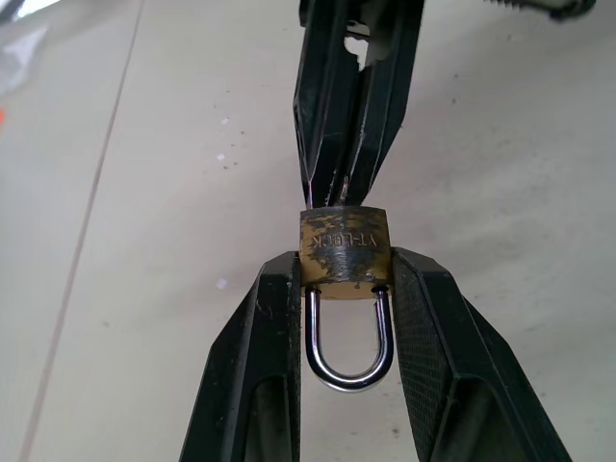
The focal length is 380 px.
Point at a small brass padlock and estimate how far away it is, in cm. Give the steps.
Position in the image: (345, 249)
Endpoints: (342, 206), (347, 299)
Size in the image = √((347 − 342)² + (299 − 206)²) = 93 px
Actual size ≈ 2.5 cm
Distance from the camera = focal length × actual size ÷ size in the image = 380 × 2.5 ÷ 93 = 10.2 cm
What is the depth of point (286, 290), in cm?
7.5
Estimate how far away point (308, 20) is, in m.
0.100
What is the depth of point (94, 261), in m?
0.217
